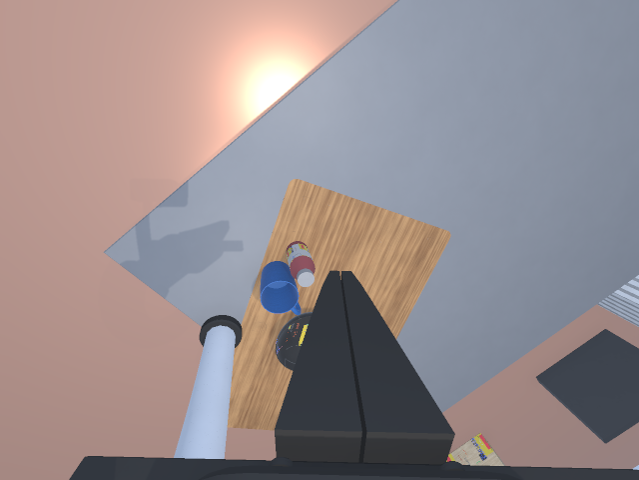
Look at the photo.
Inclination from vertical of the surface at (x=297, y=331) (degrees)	89
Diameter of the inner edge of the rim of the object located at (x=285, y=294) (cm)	6.9
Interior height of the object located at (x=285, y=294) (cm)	8.7
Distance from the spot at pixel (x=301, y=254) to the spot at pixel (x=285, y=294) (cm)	11.5
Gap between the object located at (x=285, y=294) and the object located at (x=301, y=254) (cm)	0.9
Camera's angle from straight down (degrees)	25
